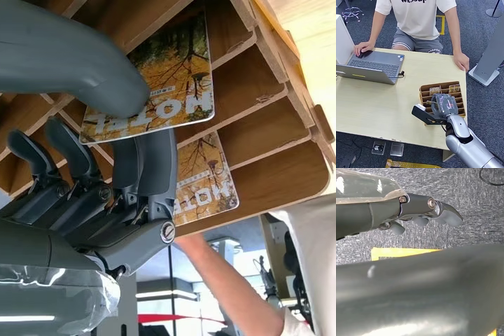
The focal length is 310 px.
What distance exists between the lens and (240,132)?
18.3 cm

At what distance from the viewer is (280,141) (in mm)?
163

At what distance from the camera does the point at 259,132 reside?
0.569ft

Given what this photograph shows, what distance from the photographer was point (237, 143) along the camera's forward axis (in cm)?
18.0
